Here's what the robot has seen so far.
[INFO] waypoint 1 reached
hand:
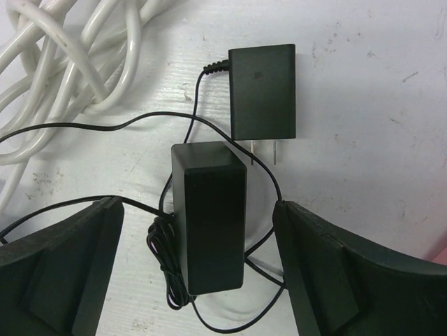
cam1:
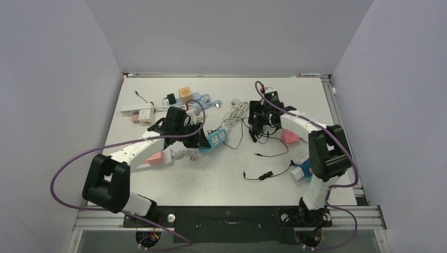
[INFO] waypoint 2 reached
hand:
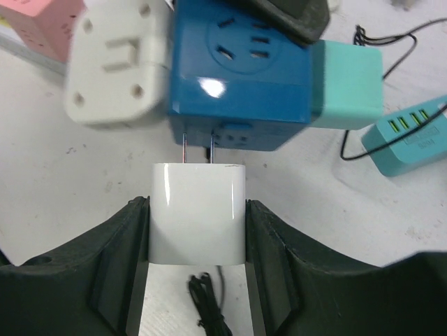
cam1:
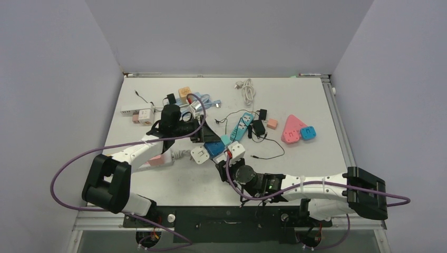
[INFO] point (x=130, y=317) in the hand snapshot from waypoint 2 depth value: 3.9 in
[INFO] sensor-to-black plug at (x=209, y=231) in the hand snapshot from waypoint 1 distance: 5.8 in
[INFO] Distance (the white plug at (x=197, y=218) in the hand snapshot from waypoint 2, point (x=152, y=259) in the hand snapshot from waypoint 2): 1.0 in
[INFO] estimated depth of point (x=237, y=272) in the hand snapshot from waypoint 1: 6.3 in
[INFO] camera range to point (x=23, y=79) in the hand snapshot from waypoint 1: 7.8 in
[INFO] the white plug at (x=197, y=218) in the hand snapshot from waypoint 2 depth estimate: 4.8 in
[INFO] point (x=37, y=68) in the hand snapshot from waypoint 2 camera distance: 13.8 in
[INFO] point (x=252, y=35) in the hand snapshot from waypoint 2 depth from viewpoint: 4.9 in
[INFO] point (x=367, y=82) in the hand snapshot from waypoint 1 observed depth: 6.9 in
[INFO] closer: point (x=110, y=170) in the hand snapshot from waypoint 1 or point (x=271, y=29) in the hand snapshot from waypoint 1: point (x=271, y=29) in the hand snapshot from waypoint 1
